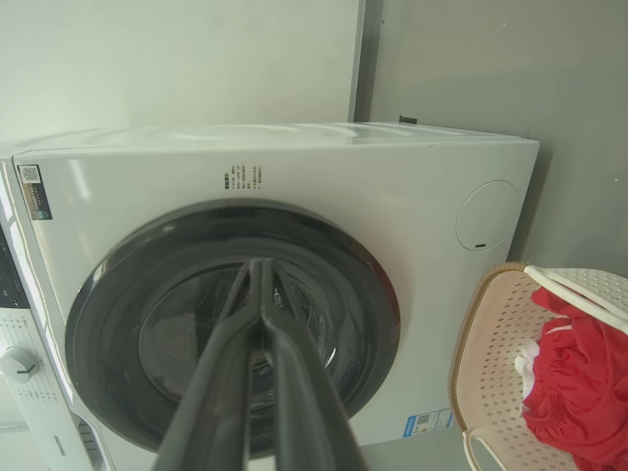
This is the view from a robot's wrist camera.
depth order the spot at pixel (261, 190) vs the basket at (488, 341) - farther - The basket at (488, 341)
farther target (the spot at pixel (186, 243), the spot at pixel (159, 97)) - The spot at pixel (159, 97)
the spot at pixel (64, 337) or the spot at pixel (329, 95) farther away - The spot at pixel (329, 95)
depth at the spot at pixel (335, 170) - 43 cm
